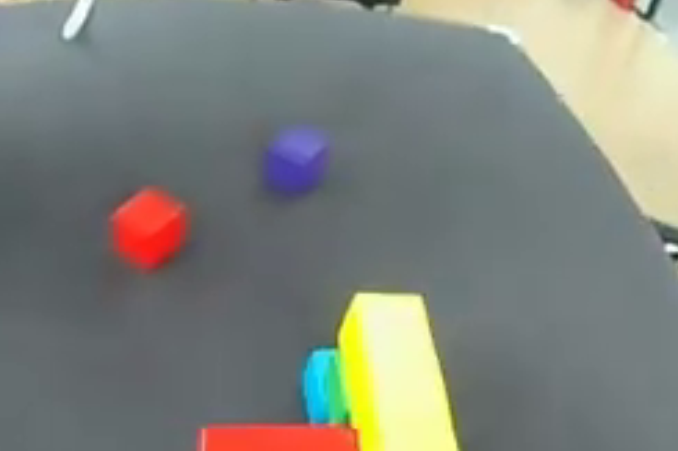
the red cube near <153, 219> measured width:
0.045 meters
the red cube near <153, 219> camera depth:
0.331 meters
